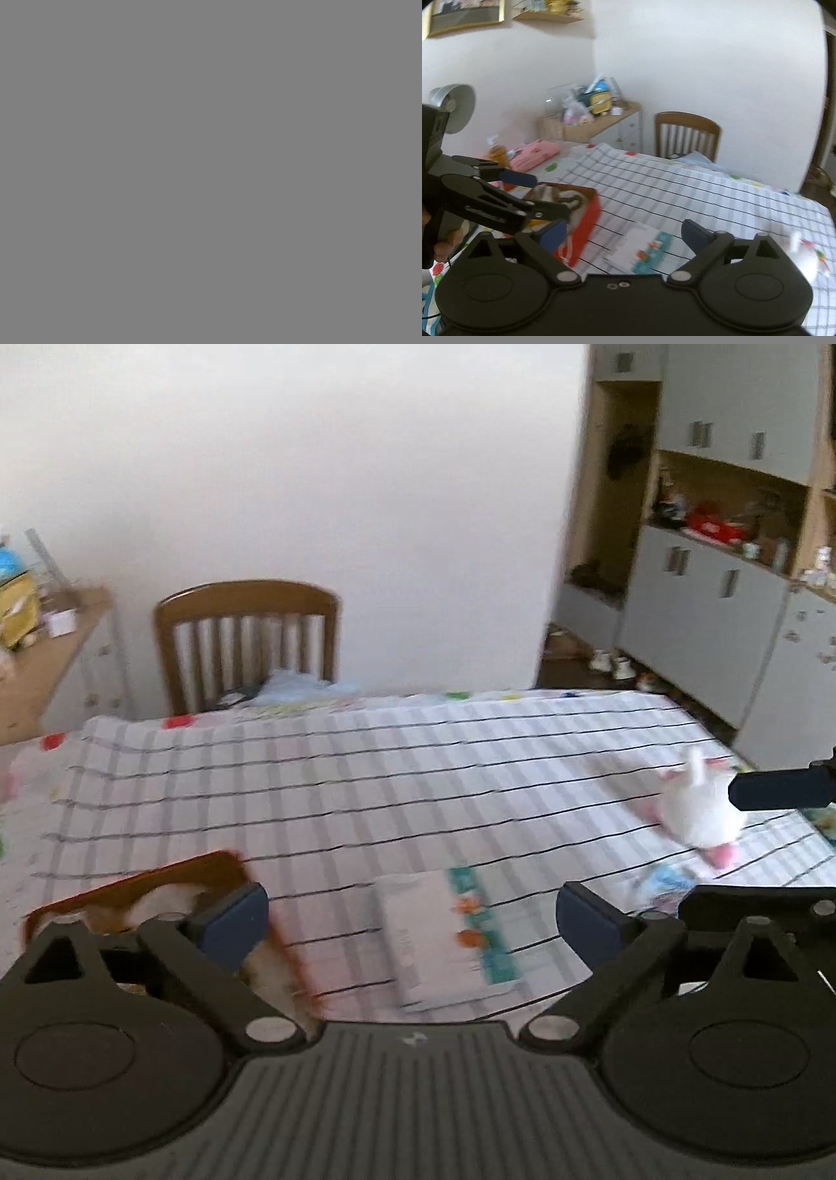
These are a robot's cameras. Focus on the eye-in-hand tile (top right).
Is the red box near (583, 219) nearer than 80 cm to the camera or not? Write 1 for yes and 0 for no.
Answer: 1
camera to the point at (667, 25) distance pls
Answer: The point at (667, 25) appears at a camera distance of 90.4 cm.
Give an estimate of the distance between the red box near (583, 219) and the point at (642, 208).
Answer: Measured in 3D, the distance from the red box near (583, 219) to the point at (642, 208) is 16.6 cm.
